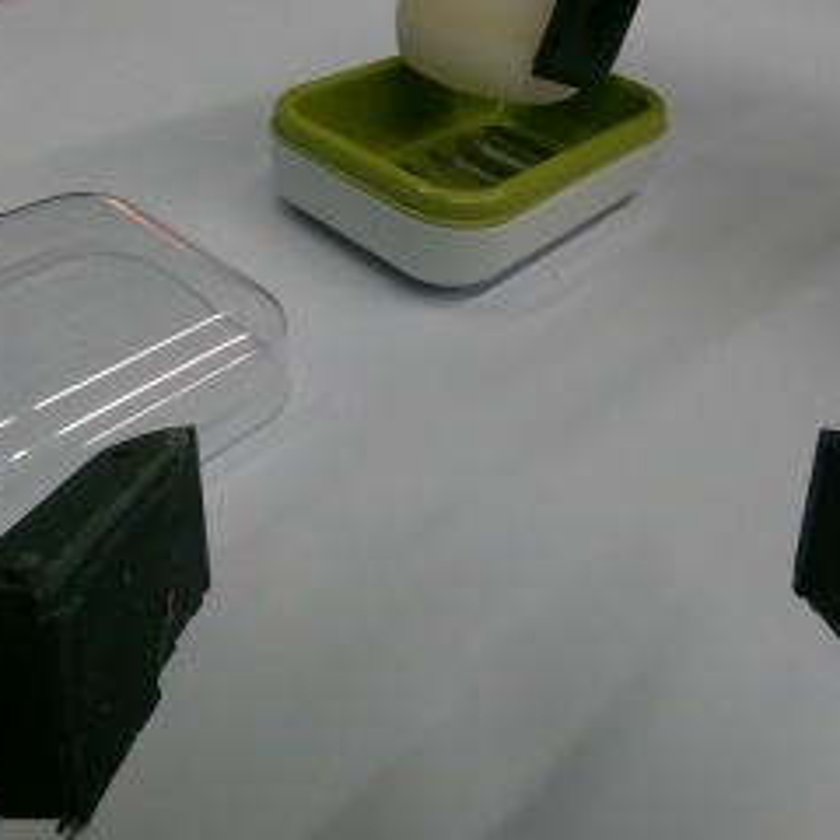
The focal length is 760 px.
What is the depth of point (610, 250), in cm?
27.7
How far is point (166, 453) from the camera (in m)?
0.087
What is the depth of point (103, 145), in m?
0.291
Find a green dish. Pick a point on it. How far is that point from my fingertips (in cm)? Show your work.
Where the fingertips would meet: pixel (502, 470), depth ~ 11.4 cm
Green dish: pixel (456, 155), depth ~ 29.4 cm
Forward = object depth - fingertip depth = 29.4 - 11.4 = 18.0 cm
Right of the fingertips ~ -0.2 cm
Down from the fingertips ~ -11.0 cm
Distance = sqrt(forward**2 + right**2 + down**2) = sqrt(18.0**2 + (-0.2)**2 + (-11.0)**2) = 21.1 cm
